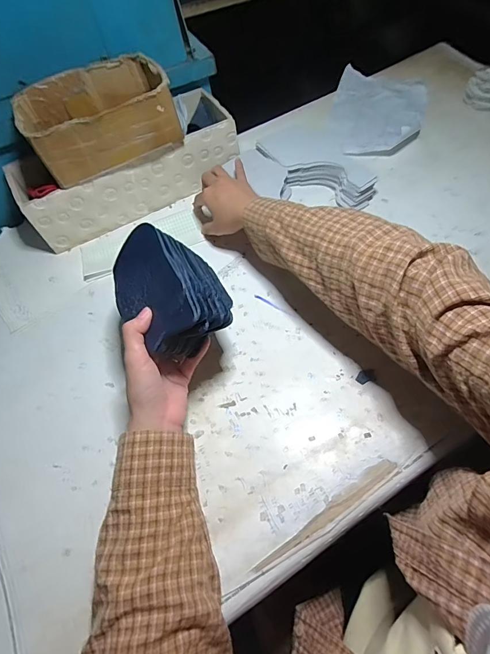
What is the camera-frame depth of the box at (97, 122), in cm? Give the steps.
Edges: (22, 137), (169, 80)
True size parallel to the image plane ≈ 21.1 cm
Apparent size = √((169 - 22)² + (137 - 80)²) = 158 px
Focal length ≈ 380 px
Depth = focal length · true size / apparent size = 380 · 21.1 / 158 = 50.7 cm
